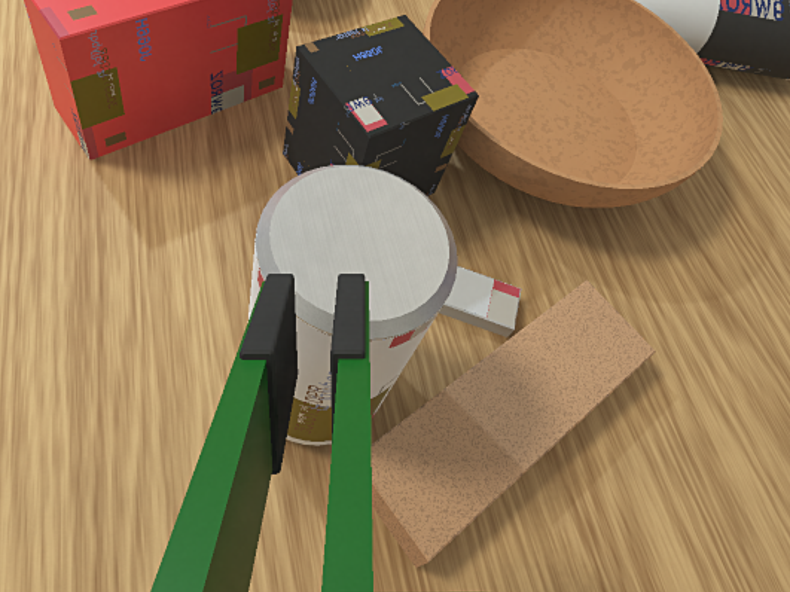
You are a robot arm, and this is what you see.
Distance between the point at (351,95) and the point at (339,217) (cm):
11
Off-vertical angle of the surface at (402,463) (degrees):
90
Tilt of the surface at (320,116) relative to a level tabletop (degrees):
90
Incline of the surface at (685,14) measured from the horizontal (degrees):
57
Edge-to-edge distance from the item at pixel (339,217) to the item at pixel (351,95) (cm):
5
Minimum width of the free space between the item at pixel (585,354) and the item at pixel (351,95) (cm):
9
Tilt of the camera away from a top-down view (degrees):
31
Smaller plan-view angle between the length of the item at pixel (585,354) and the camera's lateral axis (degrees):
40
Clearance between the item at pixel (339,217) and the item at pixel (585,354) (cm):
1
